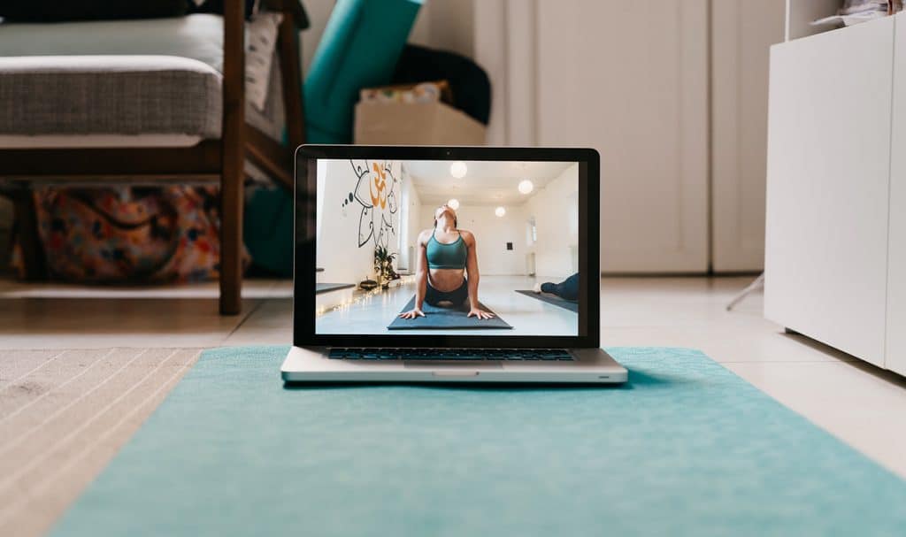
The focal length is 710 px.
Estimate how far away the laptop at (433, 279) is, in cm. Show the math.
Edges: (280, 370), (626, 370)
True size ~ 38.3 cm
Size in the image = 626 - 280 = 346 px
Depth = focal length * true size / size in the image = 710 * 38.3 / 346 = 78.6 cm
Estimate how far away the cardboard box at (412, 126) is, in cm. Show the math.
Edges: (353, 125), (486, 126)
True size ~ 36.9 cm
Size in the image = sqrt((486 - 353)**2 + (126 - 125)**2) = 133 px
Depth = focal length * true size / size in the image = 710 * 36.9 / 133 = 197.0 cm
